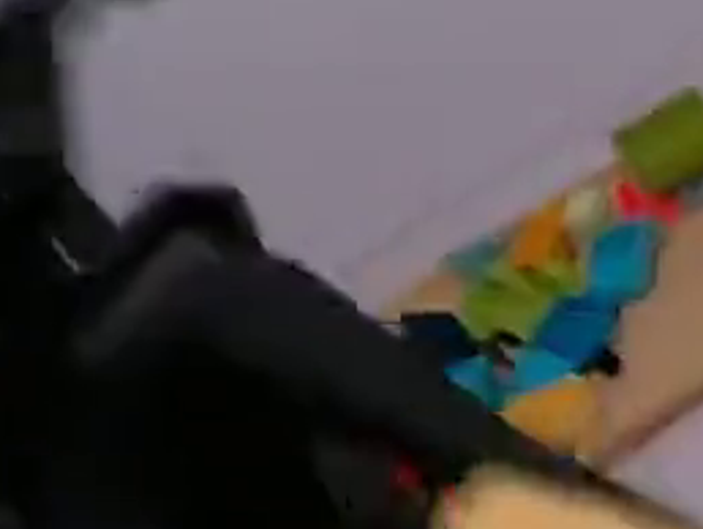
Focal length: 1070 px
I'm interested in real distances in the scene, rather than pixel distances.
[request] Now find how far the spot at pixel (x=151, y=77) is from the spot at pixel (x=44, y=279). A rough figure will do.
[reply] 702mm
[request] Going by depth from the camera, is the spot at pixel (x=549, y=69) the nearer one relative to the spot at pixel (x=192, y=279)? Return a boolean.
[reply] false
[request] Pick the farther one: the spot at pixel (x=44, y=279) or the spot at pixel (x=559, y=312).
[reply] the spot at pixel (x=559, y=312)
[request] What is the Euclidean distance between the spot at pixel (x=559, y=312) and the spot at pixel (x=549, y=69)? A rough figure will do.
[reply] 319mm
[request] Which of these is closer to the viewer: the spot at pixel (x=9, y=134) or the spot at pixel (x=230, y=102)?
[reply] the spot at pixel (x=9, y=134)
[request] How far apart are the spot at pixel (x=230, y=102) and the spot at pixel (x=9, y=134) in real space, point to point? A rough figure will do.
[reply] 720mm
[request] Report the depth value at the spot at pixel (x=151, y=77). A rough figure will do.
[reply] 828mm
